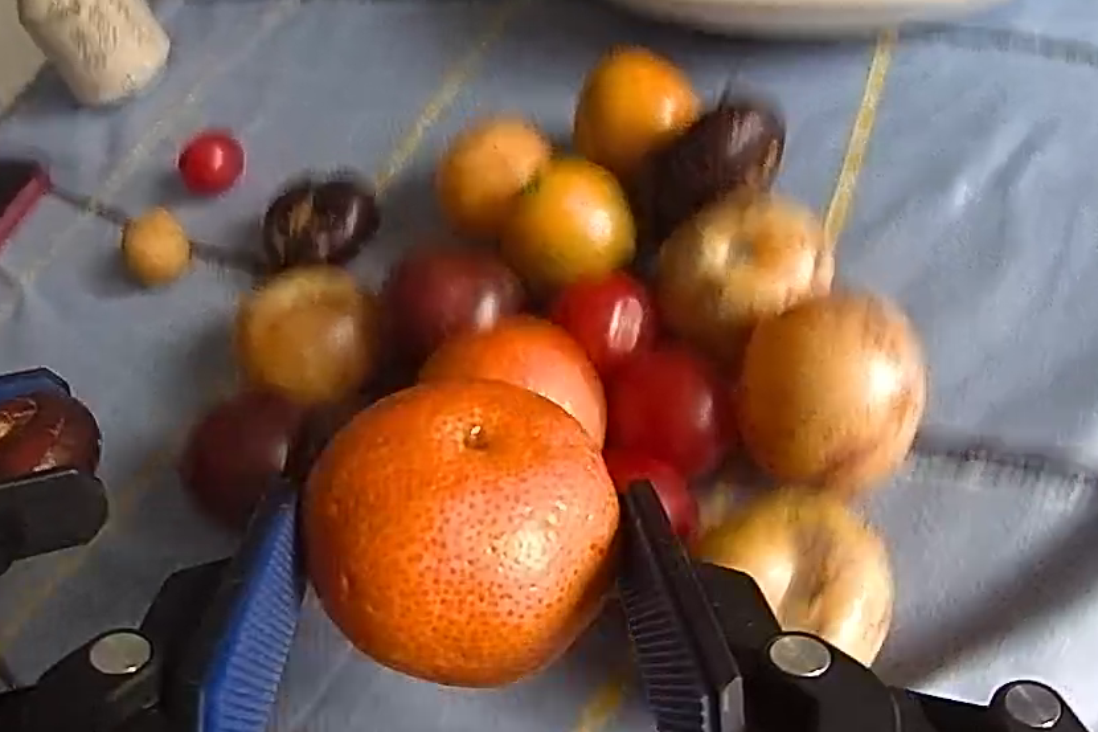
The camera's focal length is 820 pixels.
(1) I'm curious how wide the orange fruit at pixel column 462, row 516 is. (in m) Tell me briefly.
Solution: Something like 0.044 meters.
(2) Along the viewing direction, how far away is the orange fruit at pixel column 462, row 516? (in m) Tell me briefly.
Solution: Estimated at 0.103 meters.
